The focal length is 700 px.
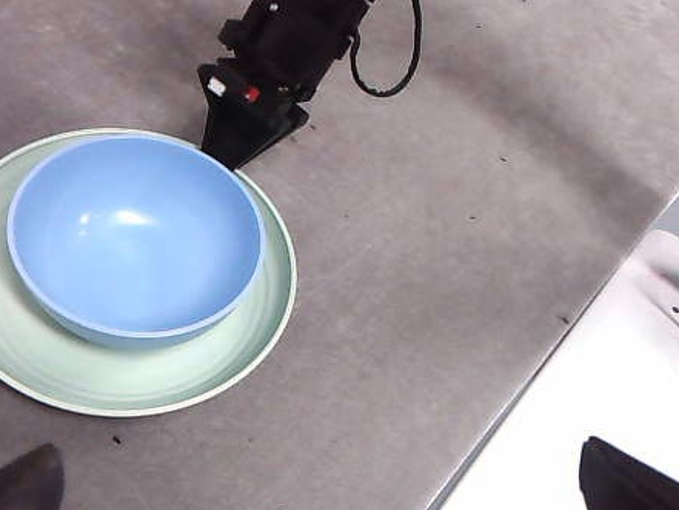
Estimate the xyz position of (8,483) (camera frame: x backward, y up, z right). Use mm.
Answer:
(-102, -34, -49)

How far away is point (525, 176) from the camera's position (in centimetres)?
60.3

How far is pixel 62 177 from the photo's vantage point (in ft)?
1.40

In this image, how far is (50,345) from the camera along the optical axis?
40.3 cm

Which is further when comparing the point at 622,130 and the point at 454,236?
the point at 622,130

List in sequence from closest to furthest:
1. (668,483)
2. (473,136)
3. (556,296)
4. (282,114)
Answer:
(668,483) < (282,114) < (556,296) < (473,136)

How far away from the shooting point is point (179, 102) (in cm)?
55.9

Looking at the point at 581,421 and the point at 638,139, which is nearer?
the point at 581,421

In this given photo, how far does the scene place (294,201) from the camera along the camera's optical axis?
52.3 centimetres

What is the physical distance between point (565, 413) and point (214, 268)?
0.25 m

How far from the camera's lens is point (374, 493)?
399 mm

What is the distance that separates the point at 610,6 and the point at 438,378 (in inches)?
22.04

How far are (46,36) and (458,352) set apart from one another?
409 millimetres

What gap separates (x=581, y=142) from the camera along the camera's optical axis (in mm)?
650

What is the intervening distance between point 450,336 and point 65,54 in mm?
372

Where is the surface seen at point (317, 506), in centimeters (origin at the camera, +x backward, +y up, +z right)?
(-38.7, -14.1, -1.2)

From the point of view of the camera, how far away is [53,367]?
1.288 feet

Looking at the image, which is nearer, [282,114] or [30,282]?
[30,282]

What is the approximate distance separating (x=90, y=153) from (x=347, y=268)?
186 millimetres

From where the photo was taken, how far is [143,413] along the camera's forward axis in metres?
0.38

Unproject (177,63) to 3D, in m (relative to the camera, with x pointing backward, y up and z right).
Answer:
(-0.586, 0.158, -0.134)

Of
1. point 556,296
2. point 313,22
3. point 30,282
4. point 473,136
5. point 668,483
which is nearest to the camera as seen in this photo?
point 668,483

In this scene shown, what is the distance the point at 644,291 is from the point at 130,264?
15.19 inches
